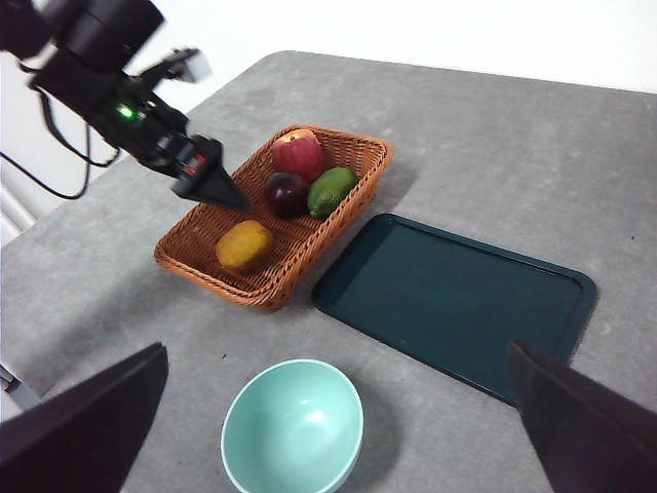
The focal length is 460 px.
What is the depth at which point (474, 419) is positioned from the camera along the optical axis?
407 millimetres

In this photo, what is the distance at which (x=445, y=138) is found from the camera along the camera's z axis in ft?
2.269

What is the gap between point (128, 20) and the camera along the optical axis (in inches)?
15.14

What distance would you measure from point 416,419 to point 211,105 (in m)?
0.736

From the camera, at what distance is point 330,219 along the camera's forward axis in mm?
533

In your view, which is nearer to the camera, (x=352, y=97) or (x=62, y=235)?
(x=62, y=235)

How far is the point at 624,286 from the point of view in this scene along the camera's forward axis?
1.525 feet

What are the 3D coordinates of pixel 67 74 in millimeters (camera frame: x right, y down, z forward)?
(-223, -141, 384)

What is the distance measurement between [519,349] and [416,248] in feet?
1.436

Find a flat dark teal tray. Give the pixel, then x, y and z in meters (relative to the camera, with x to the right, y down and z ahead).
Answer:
[455,301], at (0.125, 0.059, 0.488)

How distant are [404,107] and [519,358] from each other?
711 millimetres

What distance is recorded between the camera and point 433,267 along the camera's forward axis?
1.725ft

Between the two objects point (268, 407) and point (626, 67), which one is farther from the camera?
point (626, 67)

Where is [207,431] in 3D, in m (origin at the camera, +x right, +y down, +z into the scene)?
(-0.126, 0.182, 0.453)

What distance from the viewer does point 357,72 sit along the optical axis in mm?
890

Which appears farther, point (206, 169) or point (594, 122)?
point (594, 122)

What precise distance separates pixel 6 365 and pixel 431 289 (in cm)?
51.9

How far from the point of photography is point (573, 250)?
50.6cm
